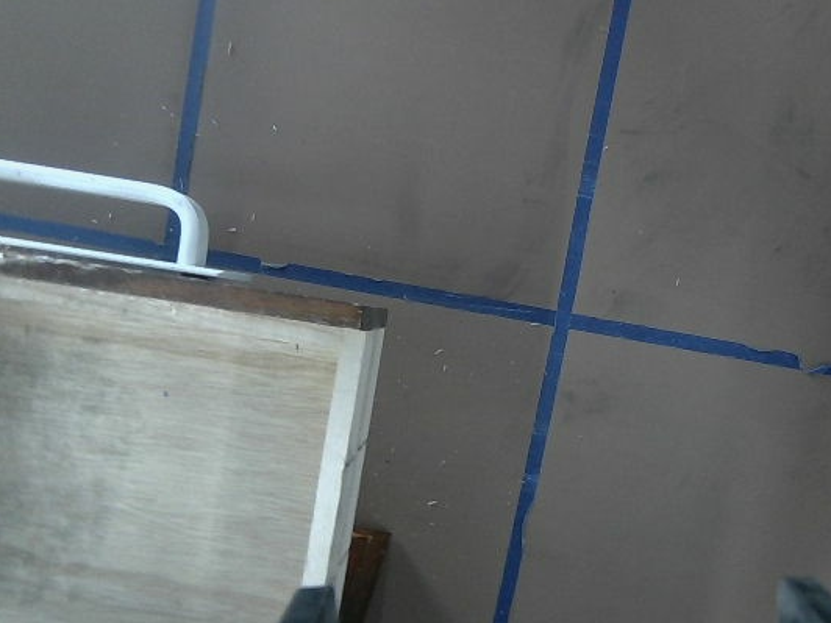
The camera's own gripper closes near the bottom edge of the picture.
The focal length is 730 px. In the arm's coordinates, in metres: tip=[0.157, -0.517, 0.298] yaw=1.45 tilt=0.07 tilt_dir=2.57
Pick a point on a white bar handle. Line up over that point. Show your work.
White bar handle: at (191, 253)
Where the gripper would land: (507, 410)
Offset right in the image ≈ -0.131 m
Offset up in the image ≈ 0.090 m
Image right, in the arm's axes = (cos(yaw), sin(yaw)) = (cos(1.45), sin(1.45)) = (0.121, 0.993)
Image up, in the arm's axes = (-sin(yaw), cos(yaw)) = (-0.993, 0.121)
Move = offset right × image right + offset up × image up = -0.131 × (0.121, 0.993) + 0.090 × (-0.993, 0.121) = (-0.105, -0.119) m
New position = tip + move = (0.157, -0.517) + (-0.105, -0.119) = (0.052, -0.636) m
Distance to move = √((-0.105)² + (-0.119)²) = 0.159 m
Lined up before moving (within 0.02 m)? 0.159 ≥ 0.02, so no
